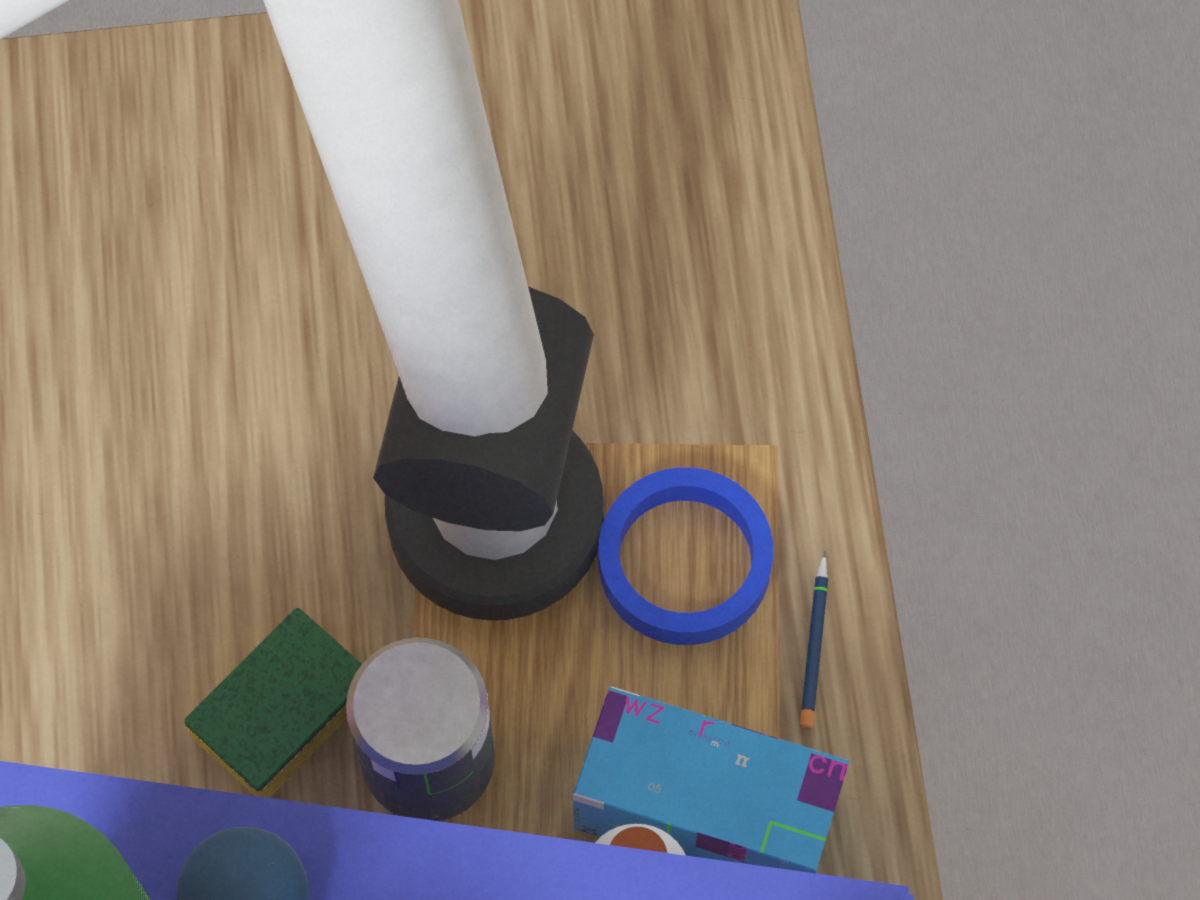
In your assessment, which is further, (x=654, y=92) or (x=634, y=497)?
(x=654, y=92)

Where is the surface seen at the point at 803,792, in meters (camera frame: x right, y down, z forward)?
(0.107, 0.180, 1.514)

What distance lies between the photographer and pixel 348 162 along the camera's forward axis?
117.9 cm

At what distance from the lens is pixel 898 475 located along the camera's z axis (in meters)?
2.477

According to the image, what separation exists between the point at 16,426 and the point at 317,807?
1.576 feet

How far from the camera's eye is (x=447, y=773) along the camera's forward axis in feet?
4.920

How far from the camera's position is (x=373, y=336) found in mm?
1695

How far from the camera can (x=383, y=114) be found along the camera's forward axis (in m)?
1.135

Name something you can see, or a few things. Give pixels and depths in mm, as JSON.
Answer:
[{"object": "box", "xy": [707, 785], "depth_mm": 1516}, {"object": "sponge", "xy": [276, 705], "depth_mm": 1579}]

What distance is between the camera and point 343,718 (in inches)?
63.01

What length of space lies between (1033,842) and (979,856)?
46 mm

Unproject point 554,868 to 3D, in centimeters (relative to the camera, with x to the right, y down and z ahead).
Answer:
(-2.0, 18.5, 127.0)

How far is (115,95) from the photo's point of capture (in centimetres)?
175.4

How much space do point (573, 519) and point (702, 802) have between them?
19.1cm

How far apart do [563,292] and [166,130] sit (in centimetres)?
26.4

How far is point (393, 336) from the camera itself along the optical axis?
135.2 centimetres

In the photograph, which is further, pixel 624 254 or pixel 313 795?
pixel 624 254
